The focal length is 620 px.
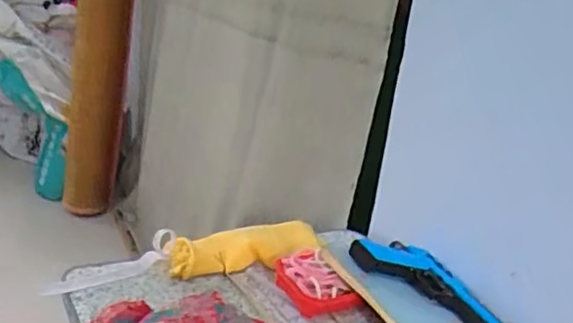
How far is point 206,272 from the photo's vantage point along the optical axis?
0.69m

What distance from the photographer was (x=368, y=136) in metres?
0.83

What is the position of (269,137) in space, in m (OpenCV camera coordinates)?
(-0.027, -0.038, 0.970)

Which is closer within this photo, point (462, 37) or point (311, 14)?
point (462, 37)

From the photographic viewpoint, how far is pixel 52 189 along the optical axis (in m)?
1.80

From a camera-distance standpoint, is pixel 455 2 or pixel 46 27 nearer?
pixel 455 2

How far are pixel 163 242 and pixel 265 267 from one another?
11.9 cm

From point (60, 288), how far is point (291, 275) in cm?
23.7

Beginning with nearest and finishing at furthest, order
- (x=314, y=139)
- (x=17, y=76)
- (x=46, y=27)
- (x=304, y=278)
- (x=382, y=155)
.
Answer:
(x=304, y=278) < (x=382, y=155) < (x=314, y=139) < (x=17, y=76) < (x=46, y=27)

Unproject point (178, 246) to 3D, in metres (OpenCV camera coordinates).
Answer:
(-0.121, 0.095, 0.691)

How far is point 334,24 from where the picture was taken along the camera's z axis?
85.8cm

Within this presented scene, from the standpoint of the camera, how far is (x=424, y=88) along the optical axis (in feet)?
2.52

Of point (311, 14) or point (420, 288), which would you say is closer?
point (420, 288)

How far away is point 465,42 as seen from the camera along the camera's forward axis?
0.73m

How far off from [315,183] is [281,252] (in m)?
0.23

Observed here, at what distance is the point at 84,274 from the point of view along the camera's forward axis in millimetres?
655

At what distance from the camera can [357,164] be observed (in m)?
0.86

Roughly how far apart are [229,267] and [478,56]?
377 millimetres

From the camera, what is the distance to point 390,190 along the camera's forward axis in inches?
32.23

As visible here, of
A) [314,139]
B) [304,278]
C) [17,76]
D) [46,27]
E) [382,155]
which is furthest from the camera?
[46,27]

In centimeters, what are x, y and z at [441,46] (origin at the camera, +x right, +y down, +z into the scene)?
(17.9, -13.3, 73.8)

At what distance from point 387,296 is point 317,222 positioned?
11.31 inches

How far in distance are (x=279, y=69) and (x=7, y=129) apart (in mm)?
1389
